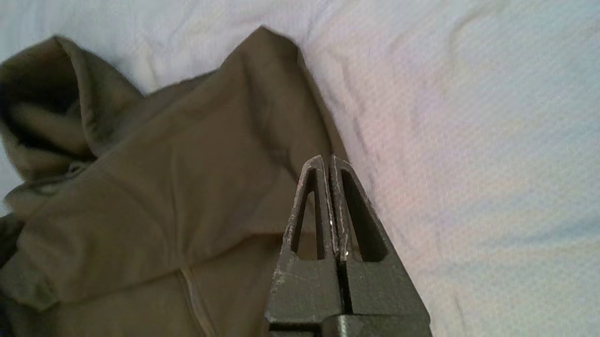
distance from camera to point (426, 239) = 13 in
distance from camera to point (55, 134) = 15 in
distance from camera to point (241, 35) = 15 in
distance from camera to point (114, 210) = 14 in
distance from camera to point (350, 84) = 14 in
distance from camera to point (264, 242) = 14 in
